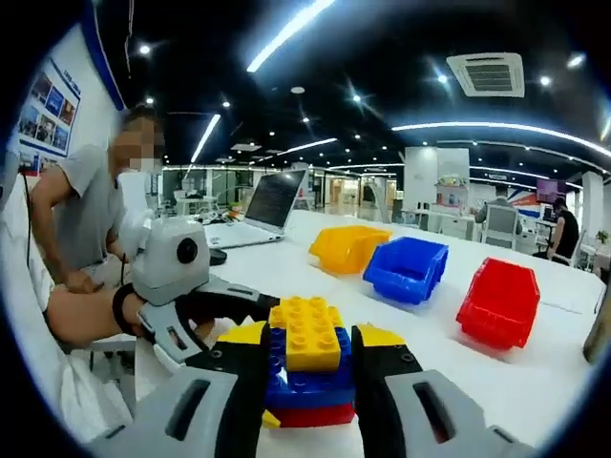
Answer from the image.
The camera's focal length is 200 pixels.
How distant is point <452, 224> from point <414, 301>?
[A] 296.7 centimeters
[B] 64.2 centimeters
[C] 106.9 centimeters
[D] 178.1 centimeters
[A] 296.7 centimeters
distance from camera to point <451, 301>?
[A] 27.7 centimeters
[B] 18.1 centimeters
[A] 27.7 centimeters
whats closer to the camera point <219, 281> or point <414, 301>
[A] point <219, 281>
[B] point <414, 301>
[A] point <219, 281>
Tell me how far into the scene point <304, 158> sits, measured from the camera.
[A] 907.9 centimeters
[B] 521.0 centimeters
[B] 521.0 centimeters
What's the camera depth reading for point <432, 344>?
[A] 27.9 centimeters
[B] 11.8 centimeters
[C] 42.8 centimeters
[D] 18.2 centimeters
[D] 18.2 centimeters
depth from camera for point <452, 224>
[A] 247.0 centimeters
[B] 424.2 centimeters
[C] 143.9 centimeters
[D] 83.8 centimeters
[A] 247.0 centimeters
